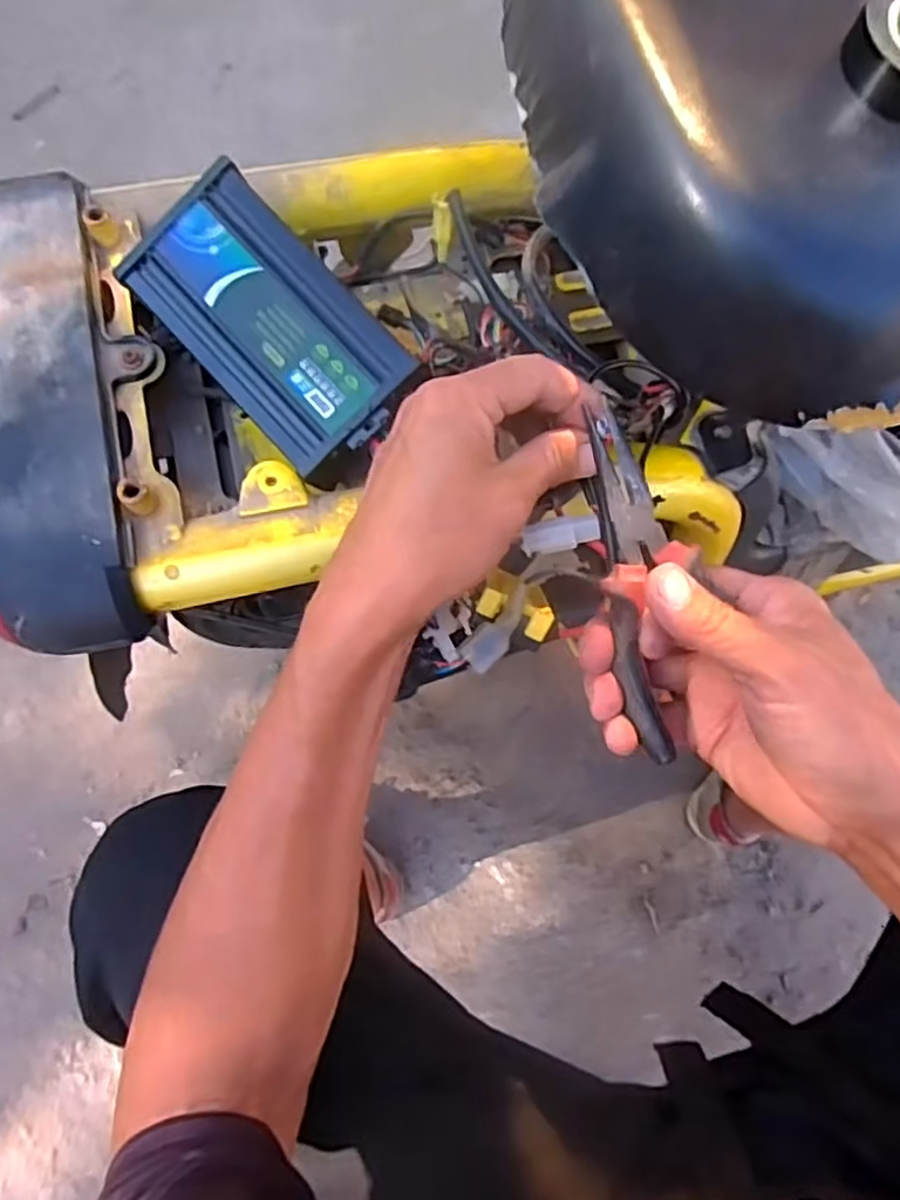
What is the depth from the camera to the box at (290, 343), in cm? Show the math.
Edges: (167, 212), (380, 437)
Real span across the view ≈ 16.9 cm
Apparent span = √((380 − 167)² + (437 − 212)²) = 310 px
Focal length ≈ 740 px
Depth = focal length × real span / apparent span = 740 × 16.9 / 310 = 40.3 cm
